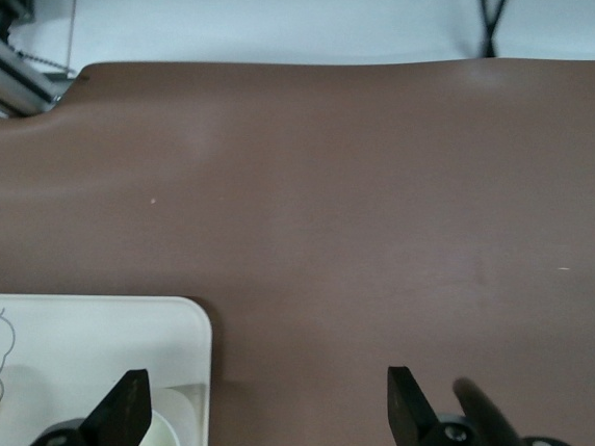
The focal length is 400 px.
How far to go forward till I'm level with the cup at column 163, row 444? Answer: 14.0 centimetres
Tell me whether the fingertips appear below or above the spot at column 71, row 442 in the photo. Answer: above
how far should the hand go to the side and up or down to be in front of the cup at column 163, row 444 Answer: 9.2 centimetres to the left, 13.0 centimetres down
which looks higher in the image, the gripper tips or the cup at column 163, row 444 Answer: the gripper tips
